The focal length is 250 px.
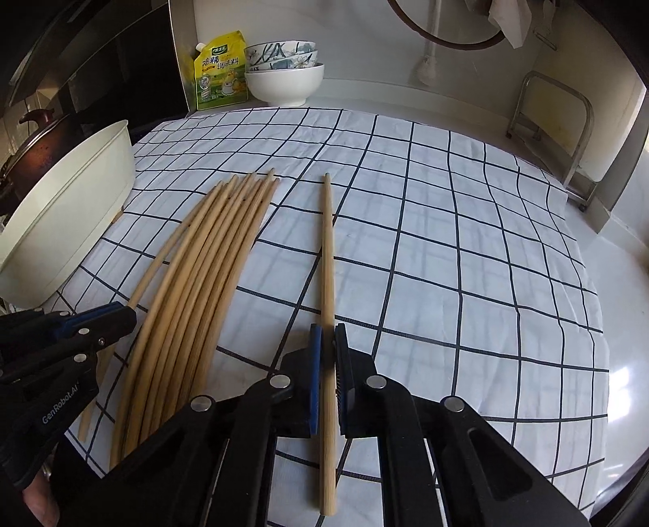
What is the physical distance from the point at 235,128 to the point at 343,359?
0.34 meters

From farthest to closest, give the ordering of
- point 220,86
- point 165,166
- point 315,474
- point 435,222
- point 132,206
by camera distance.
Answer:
point 220,86 > point 165,166 > point 132,206 > point 435,222 > point 315,474

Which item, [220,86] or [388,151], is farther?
[220,86]

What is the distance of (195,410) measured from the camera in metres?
0.06

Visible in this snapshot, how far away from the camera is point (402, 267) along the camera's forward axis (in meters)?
0.15

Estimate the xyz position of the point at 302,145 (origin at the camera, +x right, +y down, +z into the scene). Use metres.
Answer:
(-0.027, -0.148, 0.254)

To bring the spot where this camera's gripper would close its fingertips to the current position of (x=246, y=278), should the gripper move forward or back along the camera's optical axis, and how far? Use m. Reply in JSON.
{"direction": "forward", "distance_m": 0.021}

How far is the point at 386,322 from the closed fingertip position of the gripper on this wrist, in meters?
0.03

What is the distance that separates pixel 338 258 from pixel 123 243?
0.20 m

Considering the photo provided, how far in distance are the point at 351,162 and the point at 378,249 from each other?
0.12 metres

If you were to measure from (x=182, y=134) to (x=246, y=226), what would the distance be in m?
0.29

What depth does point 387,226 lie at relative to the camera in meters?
0.17

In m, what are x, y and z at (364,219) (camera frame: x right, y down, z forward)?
(0.028, -0.043, 0.180)

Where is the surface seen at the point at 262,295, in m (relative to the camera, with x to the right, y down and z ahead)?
(-0.037, 0.011, 0.143)

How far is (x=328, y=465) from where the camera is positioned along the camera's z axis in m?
0.09

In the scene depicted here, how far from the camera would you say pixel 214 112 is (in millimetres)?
385

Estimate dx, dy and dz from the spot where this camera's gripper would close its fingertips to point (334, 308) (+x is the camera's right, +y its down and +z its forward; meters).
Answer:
(0.003, -0.019, 0.006)

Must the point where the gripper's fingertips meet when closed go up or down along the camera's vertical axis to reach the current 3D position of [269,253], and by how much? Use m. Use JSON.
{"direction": "up", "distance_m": 0.052}

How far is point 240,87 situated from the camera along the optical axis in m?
0.38

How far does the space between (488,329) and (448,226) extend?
88mm

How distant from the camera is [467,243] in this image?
0.17 metres

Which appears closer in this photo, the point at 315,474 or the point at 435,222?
the point at 315,474

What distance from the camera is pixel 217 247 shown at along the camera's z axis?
158 millimetres

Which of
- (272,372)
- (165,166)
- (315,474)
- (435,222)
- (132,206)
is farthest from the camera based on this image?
(165,166)

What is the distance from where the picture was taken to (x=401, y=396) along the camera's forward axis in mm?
69

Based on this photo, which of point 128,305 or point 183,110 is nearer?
point 128,305

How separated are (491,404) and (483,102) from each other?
20.12 inches
